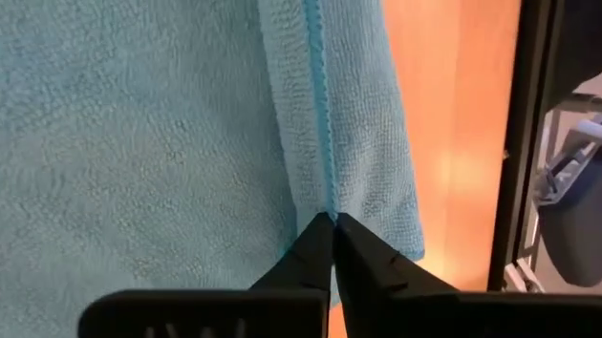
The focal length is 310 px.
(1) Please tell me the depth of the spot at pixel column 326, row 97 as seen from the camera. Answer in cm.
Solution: 10.7 cm.
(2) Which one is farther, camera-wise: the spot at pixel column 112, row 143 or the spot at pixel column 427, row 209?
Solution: The spot at pixel column 427, row 209.
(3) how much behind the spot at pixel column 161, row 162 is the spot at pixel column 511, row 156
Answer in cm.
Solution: 7.9 cm.
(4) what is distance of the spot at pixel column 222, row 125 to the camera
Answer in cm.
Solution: 10.6 cm.
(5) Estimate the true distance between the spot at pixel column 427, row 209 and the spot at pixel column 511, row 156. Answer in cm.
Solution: 6.7 cm.
